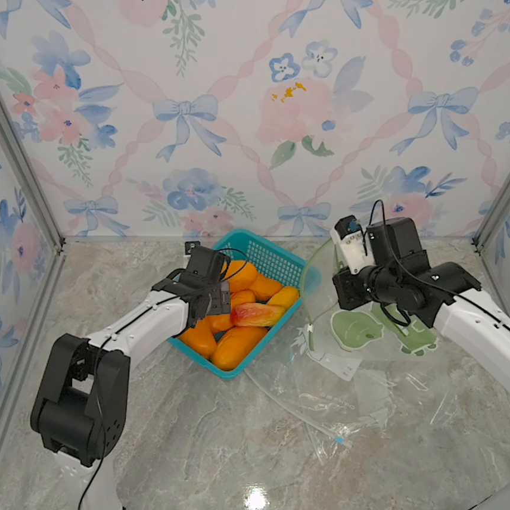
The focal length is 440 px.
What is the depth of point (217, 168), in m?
1.10
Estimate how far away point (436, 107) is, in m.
0.97
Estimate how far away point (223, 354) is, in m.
0.94
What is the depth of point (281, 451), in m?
0.87
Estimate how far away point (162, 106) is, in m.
0.97
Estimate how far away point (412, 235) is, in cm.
62.5
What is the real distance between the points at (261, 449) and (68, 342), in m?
0.50
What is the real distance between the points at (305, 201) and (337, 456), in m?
0.64
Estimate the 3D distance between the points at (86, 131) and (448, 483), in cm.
105.4
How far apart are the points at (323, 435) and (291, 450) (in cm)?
7.0
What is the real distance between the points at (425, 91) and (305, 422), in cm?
73.9
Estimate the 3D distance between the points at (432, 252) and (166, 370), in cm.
77.2
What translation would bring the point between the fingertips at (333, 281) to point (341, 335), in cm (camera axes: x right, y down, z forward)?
2.2, 10.6, 3.4
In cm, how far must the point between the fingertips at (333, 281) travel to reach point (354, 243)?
11.8
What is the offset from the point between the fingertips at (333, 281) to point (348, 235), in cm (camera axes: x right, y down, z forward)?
0.3, -7.5, -11.2
